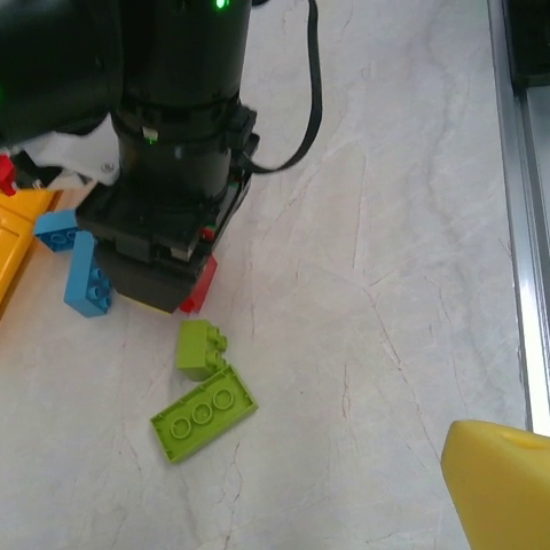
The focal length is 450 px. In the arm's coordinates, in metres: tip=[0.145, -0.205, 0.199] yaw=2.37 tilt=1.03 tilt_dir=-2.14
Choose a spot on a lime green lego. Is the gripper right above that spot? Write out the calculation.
Lime green lego: at (222, 401)
Going straight down, the gripper lands at: (329, 507)
Error right in the image: about -0.056 m
Error up in the image: about 0.061 m
Image right, in the arm's axes = (cos(yaw), sin(yaw)) = (cos(2.37), sin(2.37)) = (-0.717, 0.697)
Image up, in the arm's axes = (-sin(yaw), cos(yaw)) = (-0.697, -0.717)
Move = error right * image right + error up * image up = -0.056 * (-0.717, 0.697) + 0.061 * (-0.697, -0.717) = (-0.002, -0.083) m
Target = tip + move = (0.145, -0.205) + (-0.002, -0.083) = (0.143, -0.288) m
Distance to move = sqrt((-0.002)^2 + (-0.083)^2) = 0.083 m
Lined up (within 0.02 m)? 0.083 >= 0.02, so no
